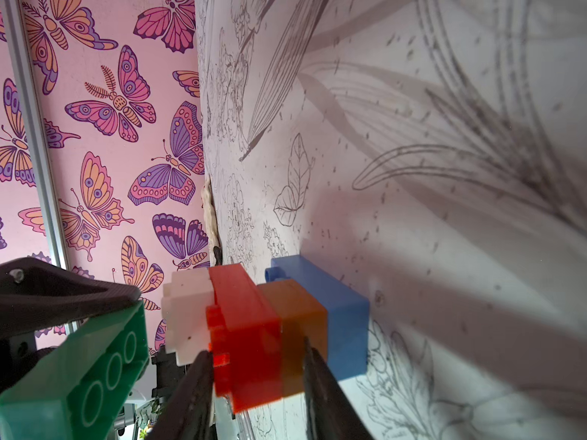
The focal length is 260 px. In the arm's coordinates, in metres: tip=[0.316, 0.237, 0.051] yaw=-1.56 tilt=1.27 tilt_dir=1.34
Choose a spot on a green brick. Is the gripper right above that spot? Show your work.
Green brick: pixel (57, 411)
Where the gripper would land: (258, 364)
Offset right in the picture ≈ 0.001 m
Offset up in the picture ≈ 0.002 m
Picture right, in the arm's axes = (cos(yaw), sin(yaw)) = (cos(-1.56), sin(-1.56)) = (0.011, -1.000)
Picture up, in the arm's axes = (-sin(yaw), cos(yaw)) = (1.000, 0.011)
Move = offset right * picture right + offset up * picture up = 0.001 * (0.011, -1.000) + 0.002 * (1.000, 0.011) = (0.002, -0.001) m
Goal = tip + move = (0.316, 0.237) + (0.002, -0.001) = (0.318, 0.236) m
Distance to move = sqrt(0.002^2 + (-0.001)^2) = 0.002 m
Lined up (within 0.02 m)? 0.002 < 0.02, so yes
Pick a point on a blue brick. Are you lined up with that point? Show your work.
Blue brick: pixel (347, 306)
Where the gripper would land: (258, 364)
Offset right in the picture ≈ 0.001 m
Offset up in the picture ≈ 0.018 m
Picture right, in the arm's axes = (cos(yaw), sin(yaw)) = (cos(-1.56), sin(-1.56)) = (0.011, -1.000)
Picture up, in the arm's axes = (-sin(yaw), cos(yaw)) = (1.000, 0.011)
Move = offset right * picture right + offset up * picture up = 0.001 * (0.011, -1.000) + 0.018 * (1.000, 0.011) = (0.018, -0.001) m
Goal = tip + move = (0.316, 0.237) + (0.018, -0.001) = (0.334, 0.236) m
Distance to move = sqrt(0.018^2 + (-0.001)^2) = 0.018 m
Lined up (within 0.02 m)? 0.018 < 0.02, so yes
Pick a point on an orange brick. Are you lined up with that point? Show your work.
Orange brick: pixel (302, 312)
Where the gripper would land: (258, 364)
Offset right in the picture ≈ -0.001 m
Offset up in the picture ≈ 0.017 m
Picture right, in the arm's axes = (cos(yaw), sin(yaw)) = (cos(-1.56), sin(-1.56)) = (0.011, -1.000)
Picture up, in the arm's axes = (-sin(yaw), cos(yaw)) = (1.000, 0.011)
Move = offset right * picture right + offset up * picture up = -0.001 * (0.011, -1.000) + 0.017 * (1.000, 0.011) = (0.017, 0.001) m
Goal = tip + move = (0.316, 0.237) + (0.017, 0.001) = (0.333, 0.238) m
Distance to move = sqrt(0.017^2 + 0.001^2) = 0.017 m
Lined up (within 0.02 m)? 0.017 < 0.02, so yes
